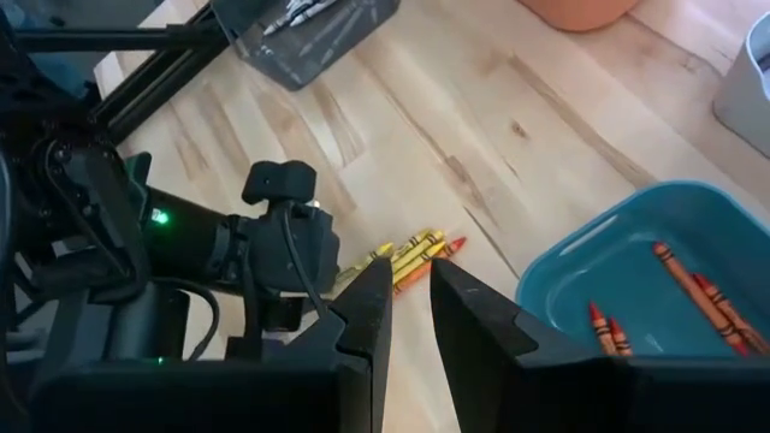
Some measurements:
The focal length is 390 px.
A puck slides from the orange crayon at [726, 330] horizontally toward the left border of the image. Will it go over the image's central vertical line?
Options: yes | no
yes
Where should a highlight box go to cover the orange crayon at [726, 330], right or left?
Options: right | left
right
